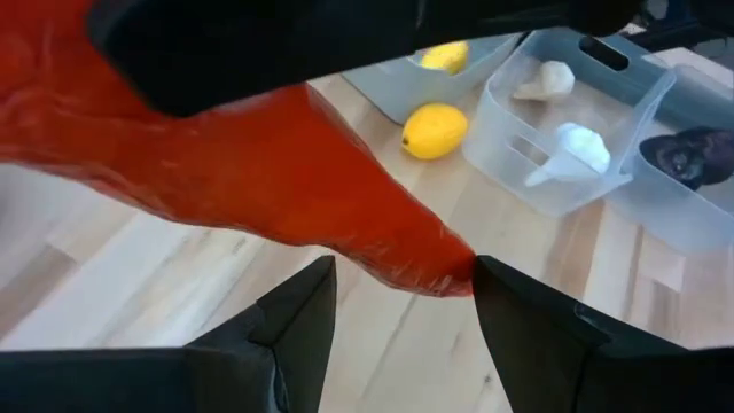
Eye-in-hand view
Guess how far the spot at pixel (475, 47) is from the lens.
451 mm.
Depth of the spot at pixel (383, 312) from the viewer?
287 mm.
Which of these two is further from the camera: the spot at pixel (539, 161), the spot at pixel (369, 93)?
The spot at pixel (369, 93).
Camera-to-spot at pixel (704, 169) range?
356 mm.
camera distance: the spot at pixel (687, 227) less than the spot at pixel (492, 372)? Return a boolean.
False
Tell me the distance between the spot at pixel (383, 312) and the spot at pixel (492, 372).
93 mm.
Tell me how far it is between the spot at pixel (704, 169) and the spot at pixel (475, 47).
269 mm.
